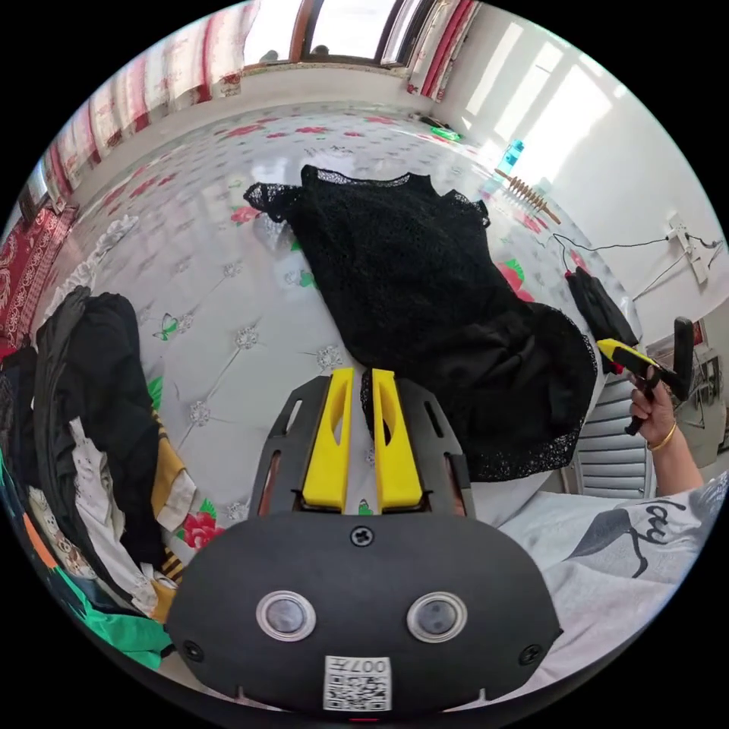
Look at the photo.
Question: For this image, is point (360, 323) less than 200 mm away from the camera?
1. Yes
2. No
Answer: 2

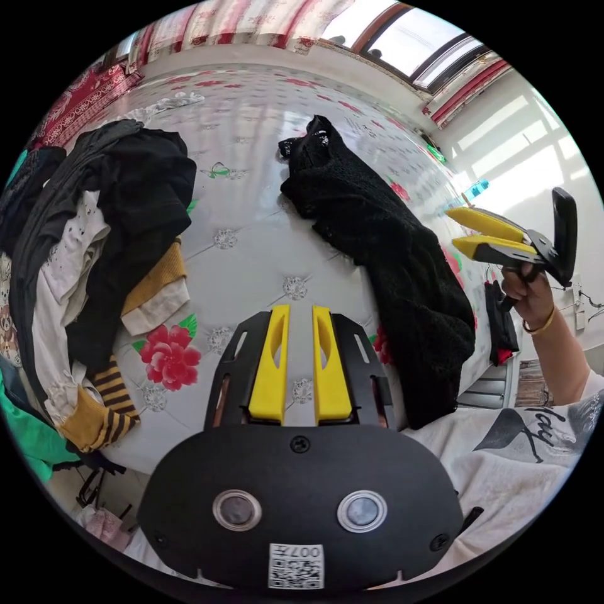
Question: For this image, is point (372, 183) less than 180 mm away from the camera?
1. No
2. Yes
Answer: 1

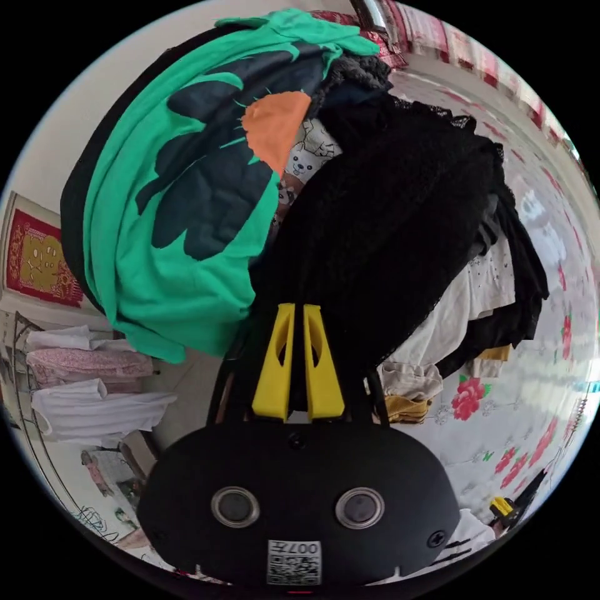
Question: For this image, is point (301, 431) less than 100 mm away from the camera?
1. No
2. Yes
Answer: 2

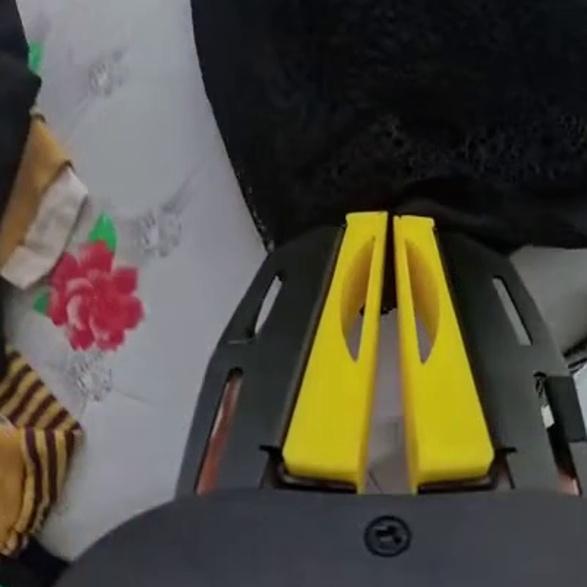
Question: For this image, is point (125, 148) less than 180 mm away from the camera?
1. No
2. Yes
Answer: 1

